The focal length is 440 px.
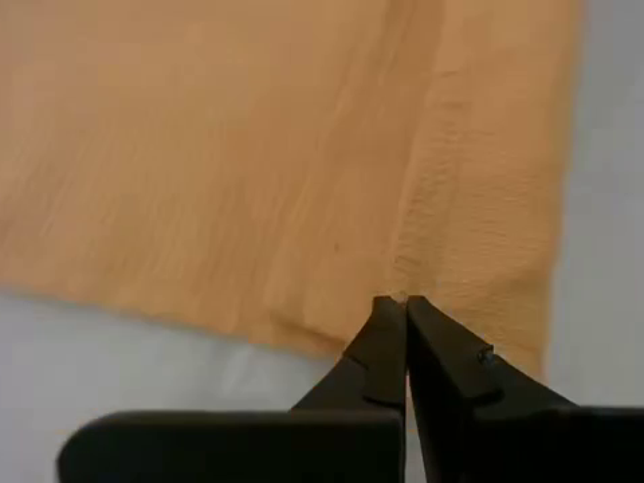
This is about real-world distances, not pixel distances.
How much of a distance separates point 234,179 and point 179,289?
4.4cm

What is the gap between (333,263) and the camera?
0.151m

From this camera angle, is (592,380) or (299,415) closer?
(299,415)

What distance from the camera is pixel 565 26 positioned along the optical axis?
0.570ft

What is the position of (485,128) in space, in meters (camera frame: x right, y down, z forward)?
(0.062, -0.043, 0.161)

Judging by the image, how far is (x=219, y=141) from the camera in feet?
0.550

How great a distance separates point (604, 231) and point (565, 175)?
2.5cm

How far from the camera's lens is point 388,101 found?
0.169m

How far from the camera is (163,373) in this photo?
0.145 meters

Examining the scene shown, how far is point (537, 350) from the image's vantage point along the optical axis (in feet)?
0.449

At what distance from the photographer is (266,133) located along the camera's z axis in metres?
0.168

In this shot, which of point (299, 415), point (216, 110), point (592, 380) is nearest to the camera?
point (299, 415)

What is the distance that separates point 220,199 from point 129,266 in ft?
0.126

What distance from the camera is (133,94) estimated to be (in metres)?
0.175

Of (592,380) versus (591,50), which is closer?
(592,380)

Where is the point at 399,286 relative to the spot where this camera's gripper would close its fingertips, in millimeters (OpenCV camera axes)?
(7, -5, 38)

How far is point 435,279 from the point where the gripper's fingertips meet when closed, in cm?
4.2

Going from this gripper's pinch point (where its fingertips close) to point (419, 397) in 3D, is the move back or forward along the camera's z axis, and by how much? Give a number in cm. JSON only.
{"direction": "back", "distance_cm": 2.6}

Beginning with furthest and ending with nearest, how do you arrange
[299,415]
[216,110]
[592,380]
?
1. [216,110]
2. [592,380]
3. [299,415]

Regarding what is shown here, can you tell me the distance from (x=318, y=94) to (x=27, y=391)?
143 mm

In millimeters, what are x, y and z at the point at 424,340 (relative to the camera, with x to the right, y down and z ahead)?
(19, 18, 78)

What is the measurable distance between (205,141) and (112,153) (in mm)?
35

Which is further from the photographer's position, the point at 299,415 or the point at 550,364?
the point at 550,364

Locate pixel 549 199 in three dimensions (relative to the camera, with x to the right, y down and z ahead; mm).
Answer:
(83, -15, 152)

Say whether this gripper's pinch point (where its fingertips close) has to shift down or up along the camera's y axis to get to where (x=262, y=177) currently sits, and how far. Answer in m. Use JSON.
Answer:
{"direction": "up", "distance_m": 0.044}

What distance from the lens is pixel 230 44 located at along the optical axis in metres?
0.180

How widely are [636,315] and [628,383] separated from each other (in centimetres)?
2.4
